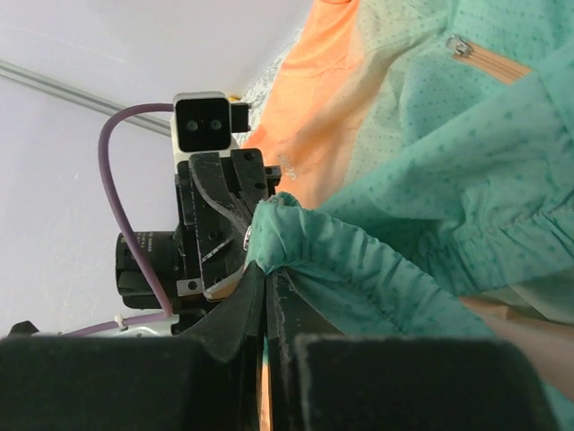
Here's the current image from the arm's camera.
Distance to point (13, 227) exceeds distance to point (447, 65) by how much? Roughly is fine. 60 centimeters.
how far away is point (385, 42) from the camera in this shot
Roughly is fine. 28 centimeters.
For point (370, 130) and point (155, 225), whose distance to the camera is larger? Point (155, 225).
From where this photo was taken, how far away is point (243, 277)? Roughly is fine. 12 centimeters.
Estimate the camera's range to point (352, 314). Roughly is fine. 14 centimeters.
